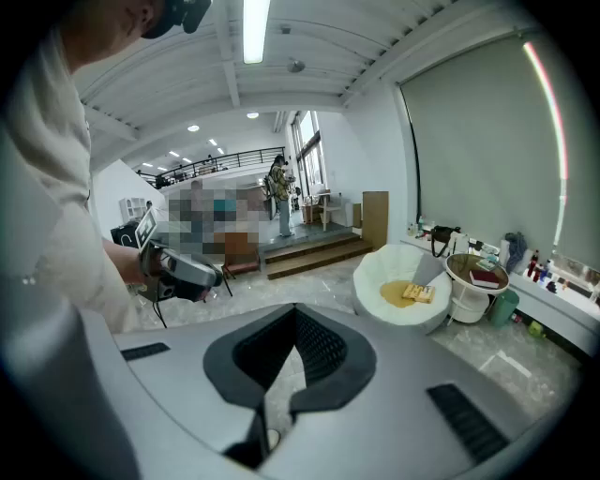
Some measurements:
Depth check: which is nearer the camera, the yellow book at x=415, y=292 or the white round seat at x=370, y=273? The yellow book.
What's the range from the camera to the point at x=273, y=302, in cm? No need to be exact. 154 centimeters.
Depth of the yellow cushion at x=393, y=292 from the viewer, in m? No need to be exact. 1.03 meters.
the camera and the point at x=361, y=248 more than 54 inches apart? Yes.
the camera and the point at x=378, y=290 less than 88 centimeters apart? No.
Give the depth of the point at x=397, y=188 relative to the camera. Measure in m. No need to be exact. 1.71 meters.
